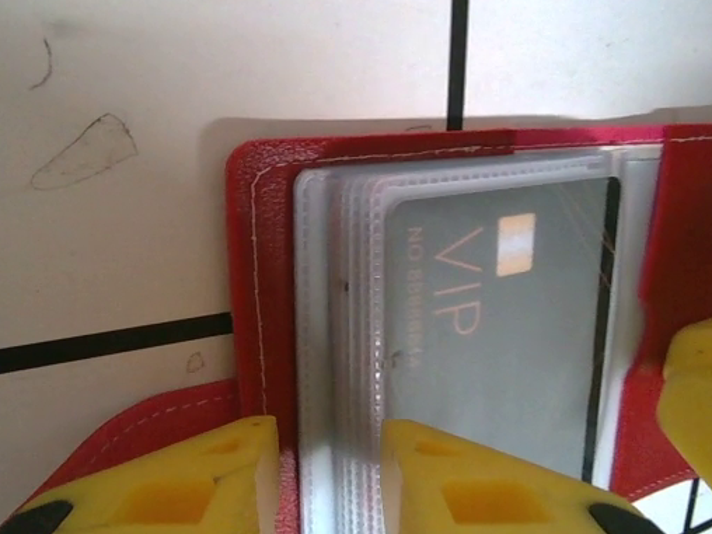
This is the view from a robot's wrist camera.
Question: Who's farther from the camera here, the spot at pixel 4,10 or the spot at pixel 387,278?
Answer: the spot at pixel 387,278

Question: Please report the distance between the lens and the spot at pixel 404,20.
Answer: 95mm

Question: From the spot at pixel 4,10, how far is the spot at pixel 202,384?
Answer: 63mm

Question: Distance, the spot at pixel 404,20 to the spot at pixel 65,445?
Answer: 90mm

